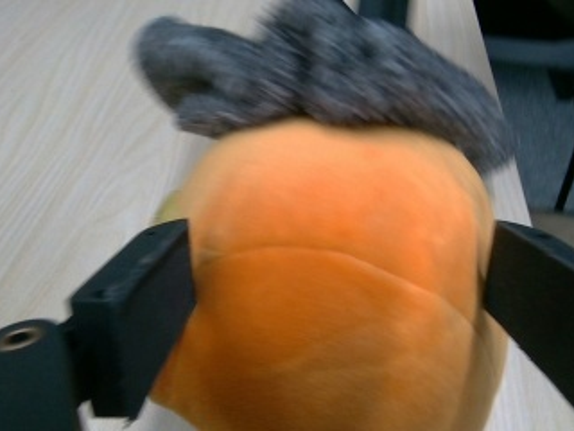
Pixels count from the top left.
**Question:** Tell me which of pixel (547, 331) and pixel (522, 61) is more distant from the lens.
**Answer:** The more distant is pixel (522, 61).

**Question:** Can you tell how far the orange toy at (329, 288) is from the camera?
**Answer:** About 8.4 centimetres from the camera.

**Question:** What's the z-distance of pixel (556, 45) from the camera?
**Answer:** 119.8 centimetres from the camera.

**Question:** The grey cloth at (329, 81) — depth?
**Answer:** Around 9.6 centimetres.

